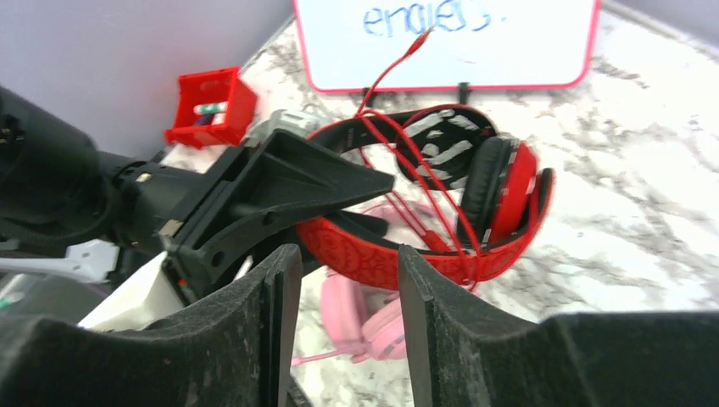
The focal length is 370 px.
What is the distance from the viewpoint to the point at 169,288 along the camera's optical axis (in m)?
0.183

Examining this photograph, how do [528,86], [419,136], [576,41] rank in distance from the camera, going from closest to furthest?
[419,136] < [576,41] < [528,86]

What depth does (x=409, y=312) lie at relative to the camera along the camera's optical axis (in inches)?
4.32

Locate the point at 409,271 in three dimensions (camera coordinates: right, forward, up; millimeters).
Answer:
(15, 111, -20)

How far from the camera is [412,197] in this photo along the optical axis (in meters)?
0.549

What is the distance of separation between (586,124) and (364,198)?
43.1 cm

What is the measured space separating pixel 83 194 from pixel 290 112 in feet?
1.270

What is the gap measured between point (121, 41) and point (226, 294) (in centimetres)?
70.8

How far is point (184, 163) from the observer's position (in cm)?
72.8

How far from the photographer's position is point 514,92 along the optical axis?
544mm

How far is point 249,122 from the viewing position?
2.243 feet

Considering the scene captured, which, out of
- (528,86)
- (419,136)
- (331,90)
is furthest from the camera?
(331,90)

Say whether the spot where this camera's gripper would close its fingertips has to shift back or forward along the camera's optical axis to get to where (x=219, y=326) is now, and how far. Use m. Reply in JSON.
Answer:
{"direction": "back", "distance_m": 0.080}

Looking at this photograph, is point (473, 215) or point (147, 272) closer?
point (147, 272)

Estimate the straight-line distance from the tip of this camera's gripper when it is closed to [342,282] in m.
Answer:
0.313

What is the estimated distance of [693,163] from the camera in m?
0.444

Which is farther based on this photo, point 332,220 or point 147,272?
point 332,220

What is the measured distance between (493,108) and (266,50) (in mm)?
467

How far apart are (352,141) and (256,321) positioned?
7.82 inches

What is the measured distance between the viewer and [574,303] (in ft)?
1.456

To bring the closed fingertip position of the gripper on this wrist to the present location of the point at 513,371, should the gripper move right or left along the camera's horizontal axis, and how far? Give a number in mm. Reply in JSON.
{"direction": "right", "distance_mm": 23}

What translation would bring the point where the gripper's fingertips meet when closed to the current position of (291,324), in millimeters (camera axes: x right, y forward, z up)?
(-19, -23, -22)

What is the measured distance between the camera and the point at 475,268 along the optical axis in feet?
0.673

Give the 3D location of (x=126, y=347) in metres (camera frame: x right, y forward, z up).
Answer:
(-0.028, 0.043, -0.017)

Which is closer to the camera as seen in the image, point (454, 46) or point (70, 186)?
point (70, 186)

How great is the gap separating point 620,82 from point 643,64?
0.038 meters

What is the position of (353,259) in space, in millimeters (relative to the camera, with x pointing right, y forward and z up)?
(-4, 211, -30)
